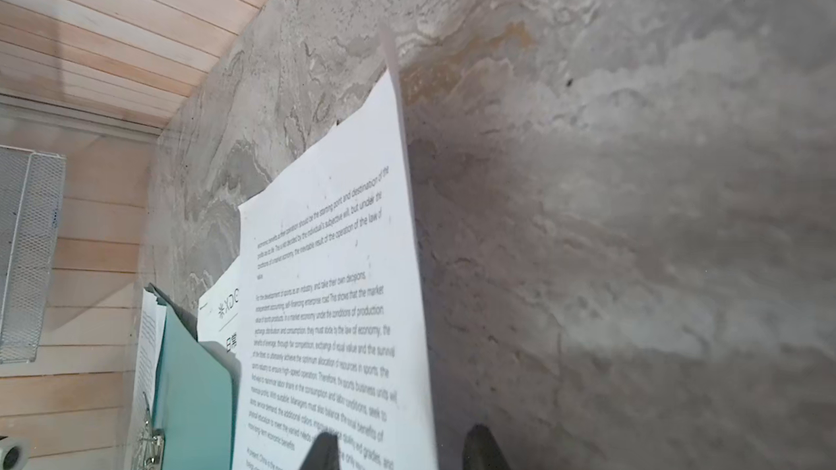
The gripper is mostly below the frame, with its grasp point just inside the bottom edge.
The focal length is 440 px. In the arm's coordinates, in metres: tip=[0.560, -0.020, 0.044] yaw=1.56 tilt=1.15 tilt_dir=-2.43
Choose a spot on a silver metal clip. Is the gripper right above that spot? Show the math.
Silver metal clip: pixel (151, 442)
Going straight down, the gripper lands at: (471, 440)
Gap right in the image ~ -0.429 m
Gap up in the image ~ -0.062 m
Image right, in the arm's axes = (cos(yaw), sin(yaw)) = (cos(1.56), sin(1.56)) = (0.011, 1.000)
Image up, in the arm's axes = (-sin(yaw), cos(yaw)) = (-1.000, 0.011)
Move = gap right * image right + gap up * image up = -0.429 * (0.011, 1.000) + (-0.062) * (-1.000, 0.011) = (0.057, -0.430) m
New position = tip + move = (0.560, -0.020) + (0.057, -0.430) = (0.617, -0.450) m
Distance to move = sqrt(0.057**2 + (-0.430)**2) = 0.434 m
Lined up (within 0.02 m)? 0.434 >= 0.02, so no
